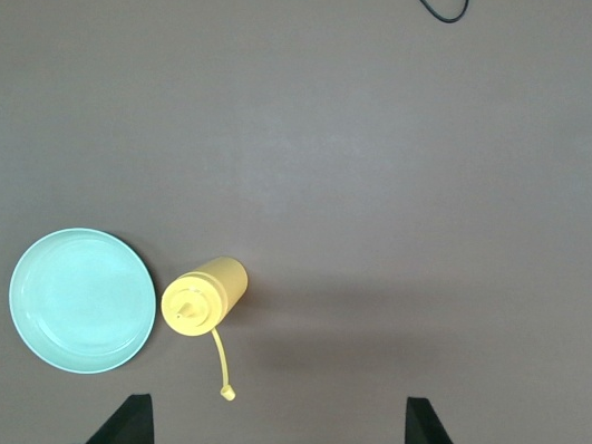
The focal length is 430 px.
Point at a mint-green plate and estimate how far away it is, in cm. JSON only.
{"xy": [81, 293], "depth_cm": 59.2}
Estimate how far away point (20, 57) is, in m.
0.571
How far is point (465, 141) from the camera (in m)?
0.576
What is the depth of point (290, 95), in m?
0.572
